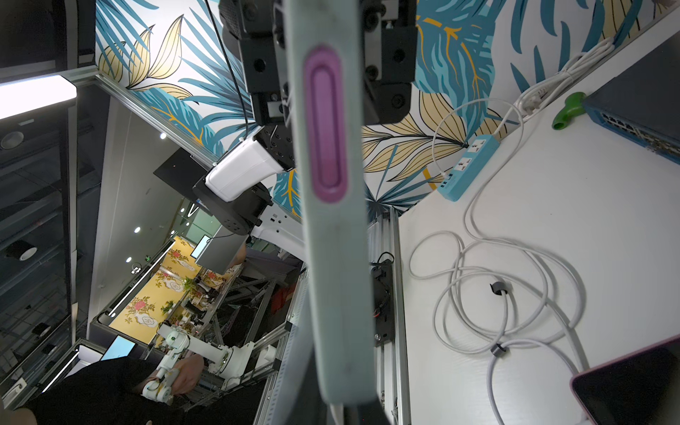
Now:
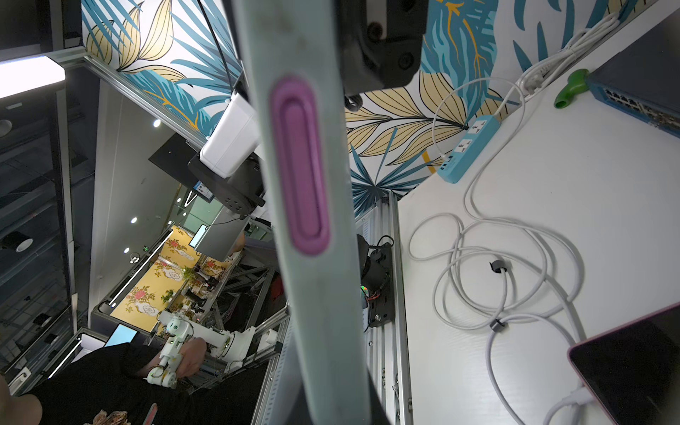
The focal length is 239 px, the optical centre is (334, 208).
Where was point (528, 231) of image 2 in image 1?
[528, 253]
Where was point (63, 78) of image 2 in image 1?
[74, 95]
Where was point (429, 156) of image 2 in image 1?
[430, 173]
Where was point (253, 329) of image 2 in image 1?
[252, 345]
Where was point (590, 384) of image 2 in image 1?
[594, 417]
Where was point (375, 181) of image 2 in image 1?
[376, 196]
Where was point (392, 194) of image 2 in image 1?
[393, 210]
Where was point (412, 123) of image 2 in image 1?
[412, 140]
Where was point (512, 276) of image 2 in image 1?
[513, 299]
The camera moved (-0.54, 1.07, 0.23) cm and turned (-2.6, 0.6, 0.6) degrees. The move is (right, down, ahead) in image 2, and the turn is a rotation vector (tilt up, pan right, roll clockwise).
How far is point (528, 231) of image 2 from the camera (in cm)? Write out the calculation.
In image 1: (528, 253)
Lens distortion: small
Corrected for the turn = (528, 253) rotated by (2.6, -0.6, -0.6) degrees = (523, 240)
Disparity in y = 240 - 231 = 9 px, too small to triangulate
Estimated depth ≈ 36.6 cm
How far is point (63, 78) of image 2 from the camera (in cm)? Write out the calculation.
In image 1: (74, 95)
Lens distortion: small, but non-square pixels can throw off triangulation
Estimated depth ≈ 57.5 cm
